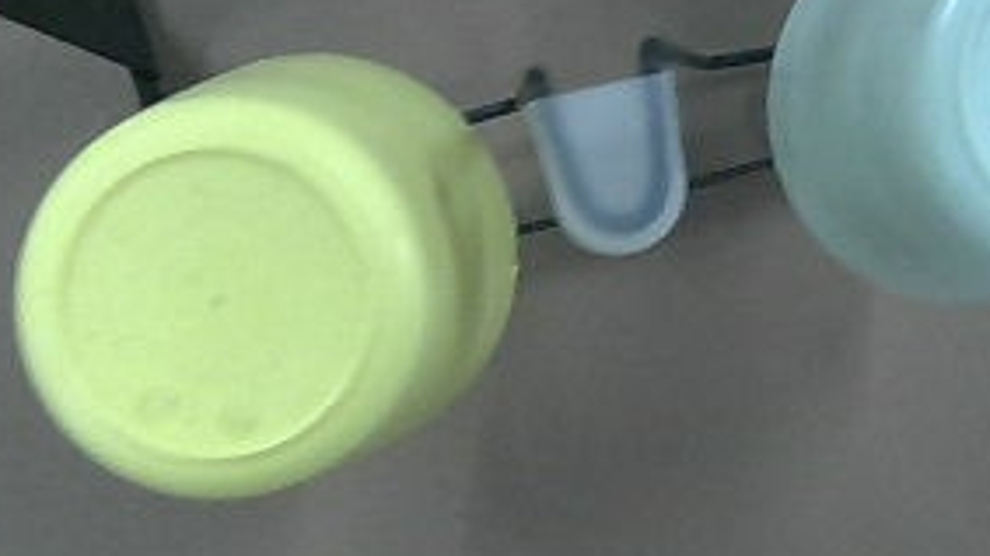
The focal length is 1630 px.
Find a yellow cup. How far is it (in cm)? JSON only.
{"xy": [271, 271], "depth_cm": 23.1}
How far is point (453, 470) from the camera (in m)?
0.39
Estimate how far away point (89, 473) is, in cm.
38.9
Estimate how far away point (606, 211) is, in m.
0.24
